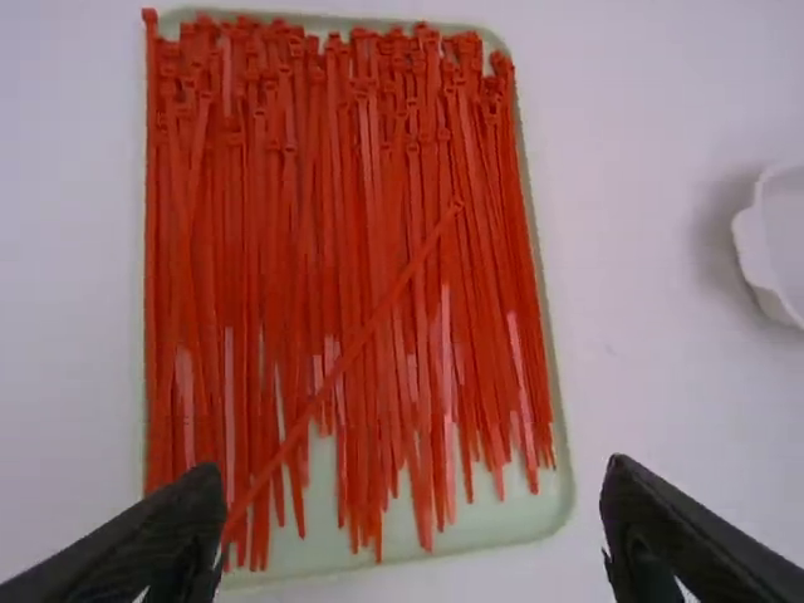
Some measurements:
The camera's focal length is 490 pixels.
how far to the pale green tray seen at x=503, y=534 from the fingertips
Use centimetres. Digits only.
25.5
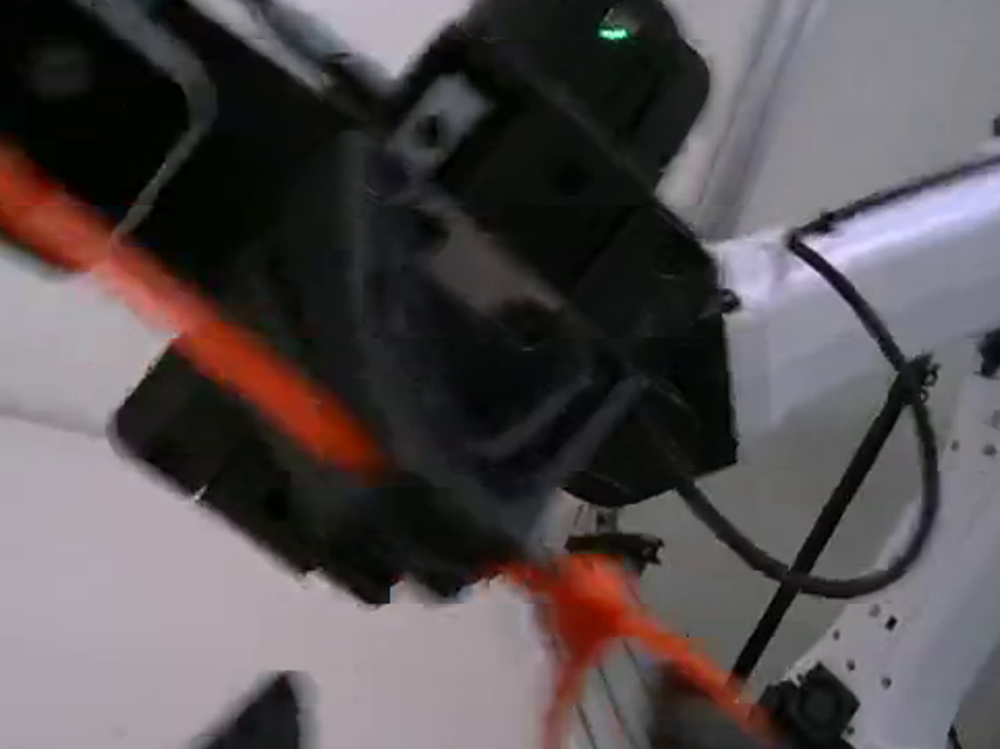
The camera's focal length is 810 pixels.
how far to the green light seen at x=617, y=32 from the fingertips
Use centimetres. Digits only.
18.0
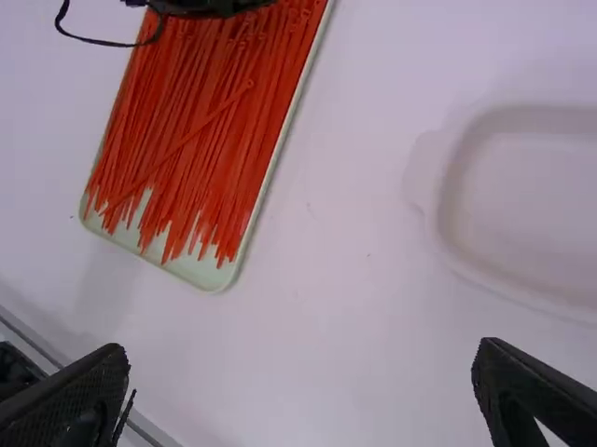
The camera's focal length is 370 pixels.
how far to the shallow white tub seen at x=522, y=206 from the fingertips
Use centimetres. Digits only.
26.4
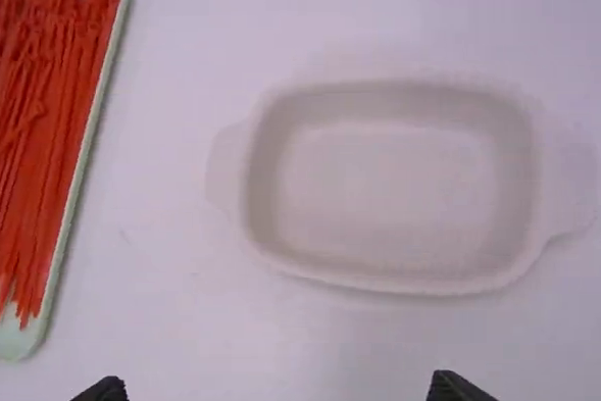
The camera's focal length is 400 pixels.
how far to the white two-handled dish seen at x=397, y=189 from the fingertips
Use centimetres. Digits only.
22.9
